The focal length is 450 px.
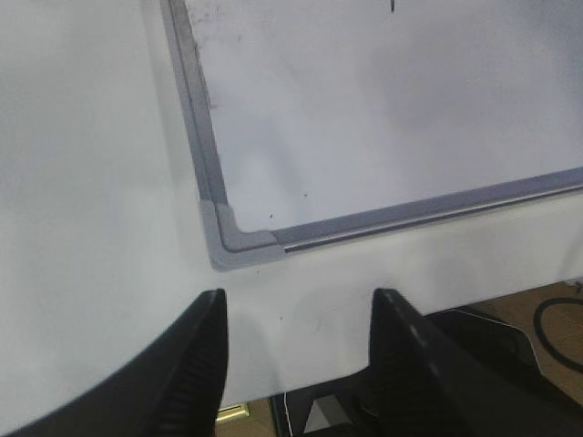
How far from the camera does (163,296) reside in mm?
285

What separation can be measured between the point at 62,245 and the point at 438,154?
0.259 m

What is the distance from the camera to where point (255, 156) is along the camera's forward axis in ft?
1.011

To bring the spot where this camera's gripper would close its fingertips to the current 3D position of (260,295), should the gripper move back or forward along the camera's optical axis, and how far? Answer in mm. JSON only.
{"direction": "forward", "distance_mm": 169}

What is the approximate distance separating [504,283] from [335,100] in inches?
6.75

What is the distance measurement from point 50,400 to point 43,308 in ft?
0.177

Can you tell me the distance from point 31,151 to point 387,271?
25.1 centimetres

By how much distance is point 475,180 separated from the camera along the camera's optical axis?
316 millimetres

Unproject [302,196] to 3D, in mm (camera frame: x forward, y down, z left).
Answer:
(304, -5, -8)

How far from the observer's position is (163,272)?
288 mm

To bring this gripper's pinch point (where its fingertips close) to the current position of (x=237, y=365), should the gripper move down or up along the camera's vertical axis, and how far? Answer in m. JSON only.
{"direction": "down", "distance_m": 0.069}

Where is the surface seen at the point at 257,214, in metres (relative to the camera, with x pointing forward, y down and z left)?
(0.298, 0.007, 0.023)

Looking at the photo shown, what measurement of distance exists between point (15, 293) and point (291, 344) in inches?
6.81

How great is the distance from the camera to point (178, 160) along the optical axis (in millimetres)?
307

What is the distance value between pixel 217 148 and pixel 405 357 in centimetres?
24.0

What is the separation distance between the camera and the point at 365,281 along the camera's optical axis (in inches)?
11.75

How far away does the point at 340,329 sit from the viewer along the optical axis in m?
0.290

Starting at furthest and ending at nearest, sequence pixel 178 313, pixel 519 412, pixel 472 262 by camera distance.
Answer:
pixel 472 262
pixel 178 313
pixel 519 412

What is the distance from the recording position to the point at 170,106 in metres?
0.316

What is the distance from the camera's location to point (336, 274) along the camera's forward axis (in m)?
0.298

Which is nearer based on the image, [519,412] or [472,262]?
[519,412]

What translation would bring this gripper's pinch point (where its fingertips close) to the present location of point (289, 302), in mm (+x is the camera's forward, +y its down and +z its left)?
(170, 33, 4)

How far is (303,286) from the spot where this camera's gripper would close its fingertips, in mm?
175

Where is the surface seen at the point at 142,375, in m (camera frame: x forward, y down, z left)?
(0.078, 0.030, 0.026)

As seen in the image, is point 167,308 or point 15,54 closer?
point 167,308

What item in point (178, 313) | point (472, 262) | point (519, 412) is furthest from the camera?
point (472, 262)
